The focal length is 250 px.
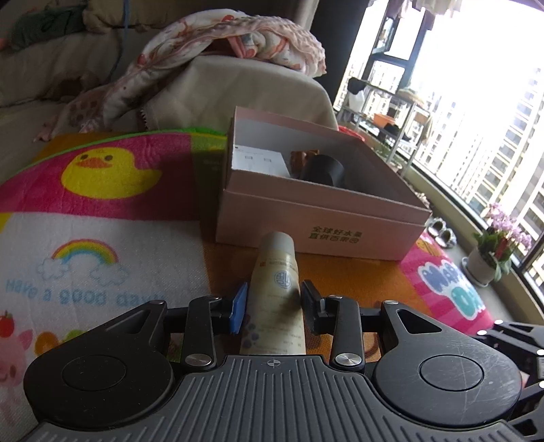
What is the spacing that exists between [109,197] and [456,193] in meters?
2.43

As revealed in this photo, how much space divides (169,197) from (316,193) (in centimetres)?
14.3

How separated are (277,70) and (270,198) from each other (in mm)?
326

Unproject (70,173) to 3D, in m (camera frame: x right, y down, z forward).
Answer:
(-0.225, -0.057, 0.214)

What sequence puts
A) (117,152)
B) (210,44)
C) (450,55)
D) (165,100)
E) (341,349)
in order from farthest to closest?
(450,55), (210,44), (165,100), (117,152), (341,349)

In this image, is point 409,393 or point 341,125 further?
point 341,125

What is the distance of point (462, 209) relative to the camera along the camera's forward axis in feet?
5.44

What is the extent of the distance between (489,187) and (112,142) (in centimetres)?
250.7

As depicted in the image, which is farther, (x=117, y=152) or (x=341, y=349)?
(x=117, y=152)

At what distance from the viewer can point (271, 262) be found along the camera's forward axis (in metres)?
0.15

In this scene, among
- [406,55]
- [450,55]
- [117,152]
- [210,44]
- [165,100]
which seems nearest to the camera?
[117,152]

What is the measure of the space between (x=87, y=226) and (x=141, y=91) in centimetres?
31.6

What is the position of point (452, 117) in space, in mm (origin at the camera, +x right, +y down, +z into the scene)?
(1705, -1008, 1806)

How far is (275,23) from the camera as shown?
0.35 m

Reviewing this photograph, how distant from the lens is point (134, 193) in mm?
226

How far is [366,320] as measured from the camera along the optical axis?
9.0cm

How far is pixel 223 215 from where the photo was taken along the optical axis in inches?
7.43

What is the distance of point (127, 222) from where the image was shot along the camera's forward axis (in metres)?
0.19

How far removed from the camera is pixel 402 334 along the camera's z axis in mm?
68

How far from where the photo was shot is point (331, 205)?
195 mm

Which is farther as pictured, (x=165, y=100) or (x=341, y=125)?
(x=341, y=125)

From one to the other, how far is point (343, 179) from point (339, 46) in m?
0.91

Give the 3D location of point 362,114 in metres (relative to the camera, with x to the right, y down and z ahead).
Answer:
(0.938, -1.144, 2.352)
